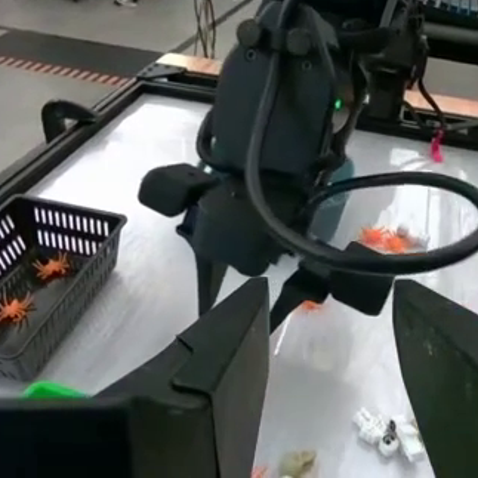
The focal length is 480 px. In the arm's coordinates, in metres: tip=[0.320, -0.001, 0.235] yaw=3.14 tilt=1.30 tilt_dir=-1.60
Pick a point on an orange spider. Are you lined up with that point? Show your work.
Orange spider: pixel (14, 308)
Where the gripper would land if lowered vertically: below the image
Error right in the image ≈ -0.215 m
Error up in the image ≈ 0.195 m
Image right, in the arm's axes = (cos(yaw), sin(yaw)) = (cos(3.14), sin(3.14)) = (-1.000, 0.002)
Image up, in the arm's axes = (-sin(yaw), cos(yaw)) = (-0.002, -1.000)
Move = error right · image right + error up · image up = -0.215 · (-1.000, 0.002) + 0.195 · (-0.002, -1.000) = (0.215, -0.195) m
Goal = tip + move = (0.320, -0.001) + (0.215, -0.195) = (0.535, -0.196) m
Length of the move = √(0.215² + (-0.195)²) = 0.290 m
Lined up (within 0.02 m)? 0.290 ≥ 0.02, so no
